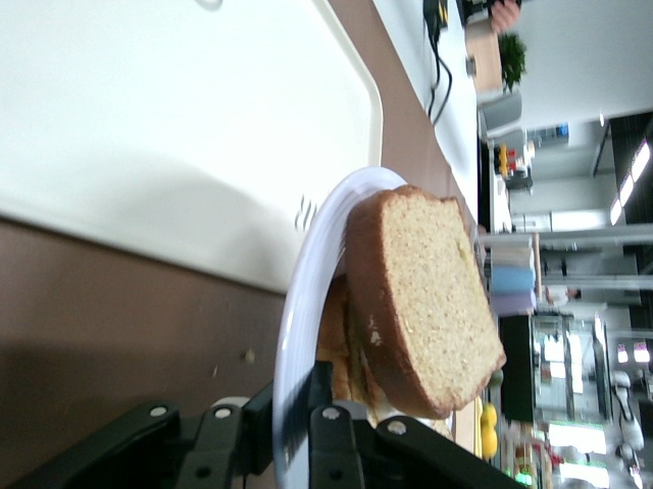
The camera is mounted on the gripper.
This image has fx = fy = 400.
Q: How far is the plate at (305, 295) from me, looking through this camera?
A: Approximately 142 mm.
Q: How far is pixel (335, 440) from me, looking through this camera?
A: Approximately 102 mm.
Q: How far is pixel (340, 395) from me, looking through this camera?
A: Approximately 169 mm.
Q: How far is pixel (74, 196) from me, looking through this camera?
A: Approximately 161 mm.
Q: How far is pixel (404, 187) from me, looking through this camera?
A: Approximately 195 mm.
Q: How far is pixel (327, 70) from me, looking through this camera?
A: Approximately 372 mm.
